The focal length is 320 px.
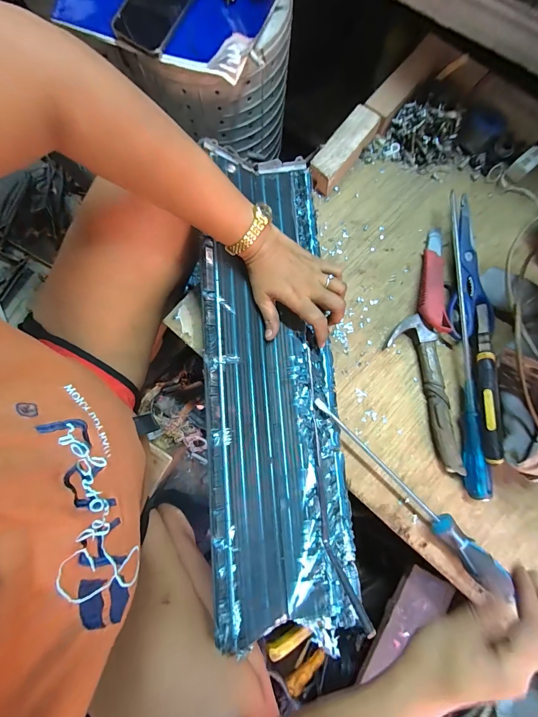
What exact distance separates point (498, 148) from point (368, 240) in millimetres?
235

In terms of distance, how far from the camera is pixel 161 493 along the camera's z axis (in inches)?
26.83

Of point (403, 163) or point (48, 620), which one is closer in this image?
point (48, 620)

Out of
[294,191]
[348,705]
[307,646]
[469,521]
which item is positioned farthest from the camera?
[307,646]

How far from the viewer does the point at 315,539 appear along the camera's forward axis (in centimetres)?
37.8

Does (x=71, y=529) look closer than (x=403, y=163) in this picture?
Yes

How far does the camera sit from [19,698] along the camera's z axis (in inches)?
6.97

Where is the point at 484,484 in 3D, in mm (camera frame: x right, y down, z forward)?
(254, 148, 381)

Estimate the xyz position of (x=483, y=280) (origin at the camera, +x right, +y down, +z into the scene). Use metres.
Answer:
(0.290, -0.106, 0.437)

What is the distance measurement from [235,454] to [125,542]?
0.136 meters

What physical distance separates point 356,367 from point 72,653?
0.378 m

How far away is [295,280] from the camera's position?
380 mm

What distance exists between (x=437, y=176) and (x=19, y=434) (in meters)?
0.584

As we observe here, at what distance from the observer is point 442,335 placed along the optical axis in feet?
1.441

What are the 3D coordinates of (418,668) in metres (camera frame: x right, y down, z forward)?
(0.122, 0.252, 0.263)

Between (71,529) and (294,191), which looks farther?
(294,191)

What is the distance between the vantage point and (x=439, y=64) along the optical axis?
18.37 inches

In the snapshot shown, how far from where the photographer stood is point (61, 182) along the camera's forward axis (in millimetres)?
841

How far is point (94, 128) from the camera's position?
0.764ft

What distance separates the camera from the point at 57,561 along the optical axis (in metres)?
0.205

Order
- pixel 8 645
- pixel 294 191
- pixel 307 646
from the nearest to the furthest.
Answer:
pixel 8 645 → pixel 294 191 → pixel 307 646

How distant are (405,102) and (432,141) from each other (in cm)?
7.3

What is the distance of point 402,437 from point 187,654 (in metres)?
0.346
